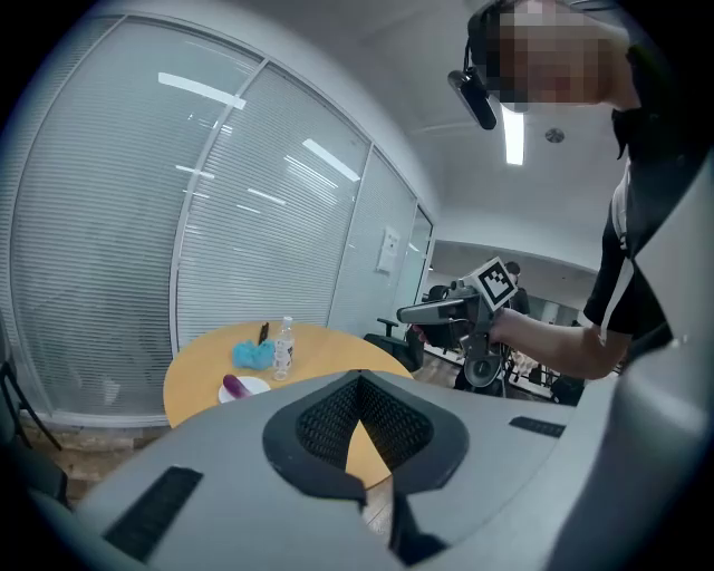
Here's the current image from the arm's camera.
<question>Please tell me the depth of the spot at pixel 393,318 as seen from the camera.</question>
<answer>239.5 cm</answer>
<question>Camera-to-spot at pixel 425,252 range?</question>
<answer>289.9 cm</answer>
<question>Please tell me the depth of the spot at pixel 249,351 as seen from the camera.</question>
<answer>56.6 cm</answer>
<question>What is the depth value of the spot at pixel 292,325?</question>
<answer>105.9 cm</answer>
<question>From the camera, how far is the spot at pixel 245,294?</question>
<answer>90.1 cm</answer>
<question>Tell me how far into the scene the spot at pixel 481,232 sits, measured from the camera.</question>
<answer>254.8 cm</answer>
